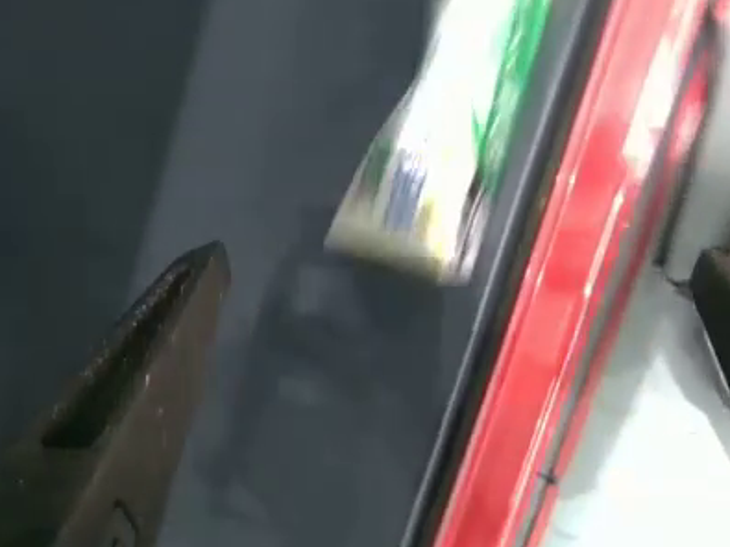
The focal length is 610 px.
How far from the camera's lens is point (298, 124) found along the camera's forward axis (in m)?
0.240

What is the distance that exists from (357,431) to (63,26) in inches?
8.81

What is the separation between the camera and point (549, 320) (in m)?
0.215

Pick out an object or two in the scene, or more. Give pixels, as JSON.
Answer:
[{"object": "box", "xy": [431, 128]}]

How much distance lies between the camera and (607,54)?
0.209 meters

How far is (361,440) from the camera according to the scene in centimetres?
22.0

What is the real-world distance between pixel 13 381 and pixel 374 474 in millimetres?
174

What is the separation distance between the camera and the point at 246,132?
24.8cm

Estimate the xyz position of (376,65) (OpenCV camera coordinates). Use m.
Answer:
(0.005, -0.078, 0.231)

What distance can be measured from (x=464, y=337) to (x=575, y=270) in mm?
48

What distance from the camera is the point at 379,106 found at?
0.752ft

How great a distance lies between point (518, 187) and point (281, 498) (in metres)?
0.144

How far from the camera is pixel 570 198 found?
0.212 metres

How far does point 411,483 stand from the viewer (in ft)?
0.704

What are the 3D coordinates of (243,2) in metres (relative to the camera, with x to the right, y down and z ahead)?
(-0.048, -0.109, 0.253)
